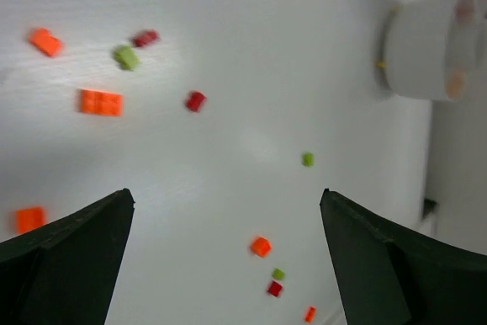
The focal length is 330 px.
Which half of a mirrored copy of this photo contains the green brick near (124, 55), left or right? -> right
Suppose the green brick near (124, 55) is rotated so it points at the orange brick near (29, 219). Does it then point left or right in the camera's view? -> left
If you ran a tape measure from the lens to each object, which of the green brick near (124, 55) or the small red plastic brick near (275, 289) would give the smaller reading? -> the green brick
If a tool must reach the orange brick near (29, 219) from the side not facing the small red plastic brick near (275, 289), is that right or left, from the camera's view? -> left
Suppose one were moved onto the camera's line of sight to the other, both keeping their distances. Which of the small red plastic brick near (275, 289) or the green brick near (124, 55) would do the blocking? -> the green brick
